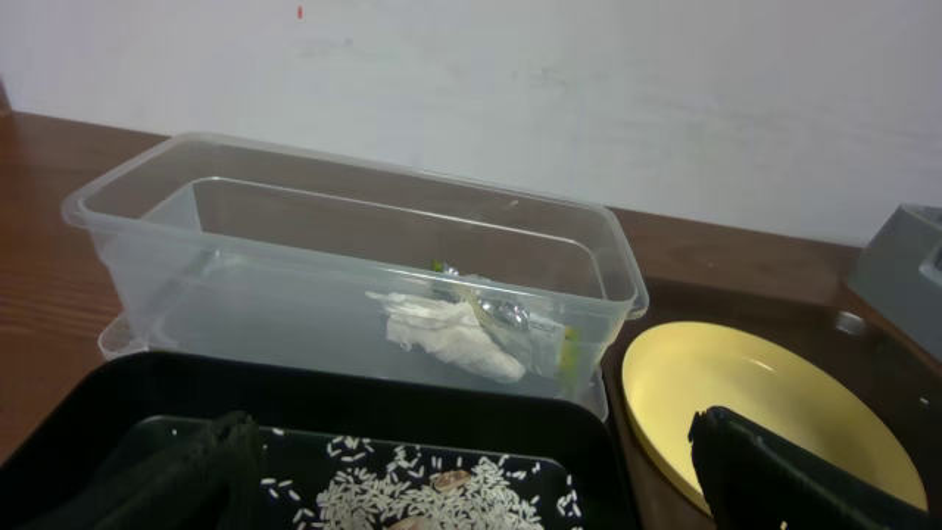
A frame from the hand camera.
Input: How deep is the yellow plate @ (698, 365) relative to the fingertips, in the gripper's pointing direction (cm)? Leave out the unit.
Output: 22.6
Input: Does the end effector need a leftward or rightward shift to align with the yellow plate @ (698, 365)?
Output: right
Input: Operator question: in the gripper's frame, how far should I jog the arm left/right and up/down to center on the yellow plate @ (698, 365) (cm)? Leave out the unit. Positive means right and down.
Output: 17.3, 15.9
